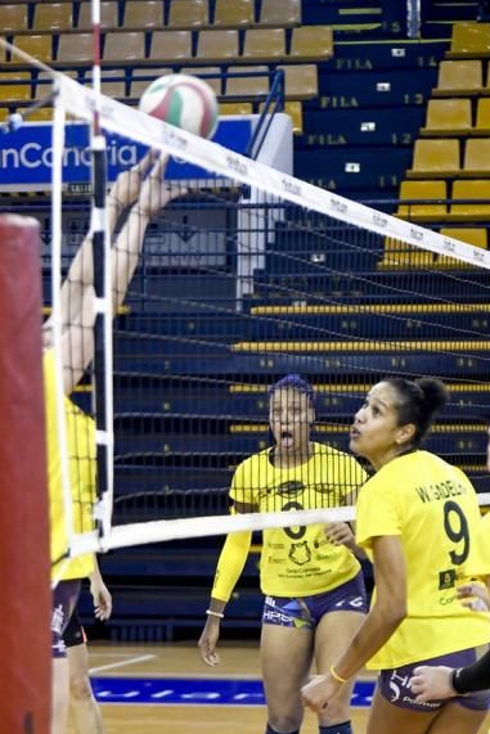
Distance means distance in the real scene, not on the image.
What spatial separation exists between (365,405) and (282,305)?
7.23 m

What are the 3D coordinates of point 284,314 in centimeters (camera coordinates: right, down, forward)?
(29, -39, 1129)

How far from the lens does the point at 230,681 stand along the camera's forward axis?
10.0 m

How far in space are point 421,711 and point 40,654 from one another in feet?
6.27

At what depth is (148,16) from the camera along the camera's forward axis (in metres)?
16.2

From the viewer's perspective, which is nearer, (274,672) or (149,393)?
(274,672)

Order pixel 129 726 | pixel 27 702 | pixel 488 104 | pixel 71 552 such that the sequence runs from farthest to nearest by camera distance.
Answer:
pixel 488 104, pixel 129 726, pixel 71 552, pixel 27 702

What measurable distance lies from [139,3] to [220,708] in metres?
9.35

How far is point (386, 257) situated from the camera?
1111 cm

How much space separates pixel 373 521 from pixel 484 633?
63 centimetres

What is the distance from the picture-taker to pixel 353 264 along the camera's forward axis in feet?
39.5

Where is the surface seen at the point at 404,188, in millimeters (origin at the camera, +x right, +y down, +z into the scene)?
(1429, -1601, 13845)

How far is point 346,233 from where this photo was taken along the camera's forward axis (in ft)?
38.4

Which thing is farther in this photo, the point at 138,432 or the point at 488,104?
the point at 488,104

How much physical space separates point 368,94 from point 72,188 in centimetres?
409

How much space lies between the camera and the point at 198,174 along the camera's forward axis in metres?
11.9

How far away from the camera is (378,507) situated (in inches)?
178

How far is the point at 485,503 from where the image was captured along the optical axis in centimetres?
644

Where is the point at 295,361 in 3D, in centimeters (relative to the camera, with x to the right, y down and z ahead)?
(34, -3, 1033)

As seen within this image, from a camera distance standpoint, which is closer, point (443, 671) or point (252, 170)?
point (443, 671)

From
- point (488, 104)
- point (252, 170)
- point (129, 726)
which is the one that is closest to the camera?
point (252, 170)

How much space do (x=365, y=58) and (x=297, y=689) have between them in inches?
408

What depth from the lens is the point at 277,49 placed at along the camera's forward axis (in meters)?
15.4
